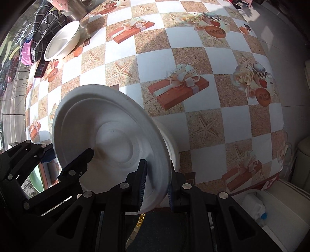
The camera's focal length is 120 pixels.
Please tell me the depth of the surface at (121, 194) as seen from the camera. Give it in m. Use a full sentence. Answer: The camera is separated from the surface at (121, 194) by 0.067 metres.
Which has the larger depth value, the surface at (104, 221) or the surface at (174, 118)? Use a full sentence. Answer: Between the surface at (174, 118) and the surface at (104, 221), the one that lies farther from the camera is the surface at (174, 118).
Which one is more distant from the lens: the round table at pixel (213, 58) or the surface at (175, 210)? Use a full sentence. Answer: From the camera's viewpoint, the farther of the round table at pixel (213, 58) and the surface at (175, 210) is the round table at pixel (213, 58).
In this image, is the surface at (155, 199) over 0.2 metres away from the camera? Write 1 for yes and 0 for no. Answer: 0
